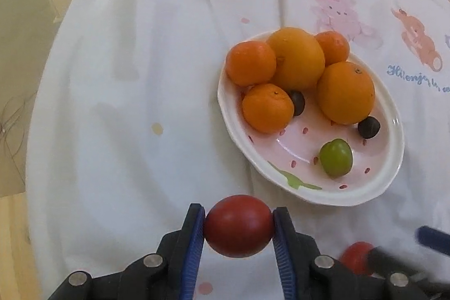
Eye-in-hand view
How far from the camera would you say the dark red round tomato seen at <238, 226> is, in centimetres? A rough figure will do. Maybe 10cm.
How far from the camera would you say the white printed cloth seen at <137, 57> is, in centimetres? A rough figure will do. Maybe 20cm.
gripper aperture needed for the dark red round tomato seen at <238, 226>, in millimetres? 30mm wide.
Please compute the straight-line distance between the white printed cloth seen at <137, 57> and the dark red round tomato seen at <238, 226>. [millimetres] I'd say 171mm.
